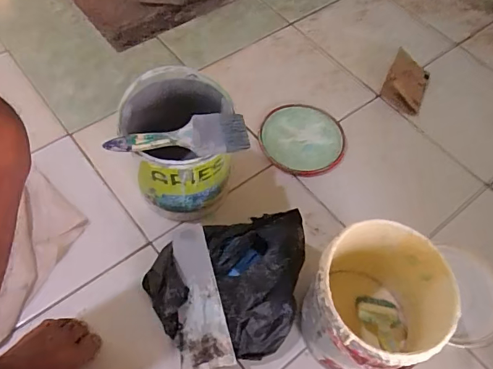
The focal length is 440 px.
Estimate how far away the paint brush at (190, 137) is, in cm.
64.6
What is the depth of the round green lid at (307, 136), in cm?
88.8
